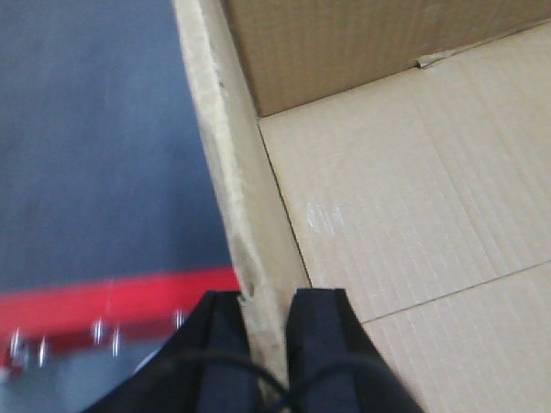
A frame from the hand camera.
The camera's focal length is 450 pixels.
Q: Is it more than 67 cm from the camera to the spot at pixel <426, 123>?
A: nope
Q: Taking depth into account, what's the distance between the spot at pixel <426, 123> and the spot at pixel <188, 53>? Give it in cm. Number only.
A: 23.6
Q: Which is closer to where the photo was taken from, the spot at pixel <279, 136> or the spot at pixel <229, 35>?
A: spot at pixel <229, 35>
Q: Say the depth of the spot at pixel <370, 291>. Give it in cm. Number only.
A: 27.8
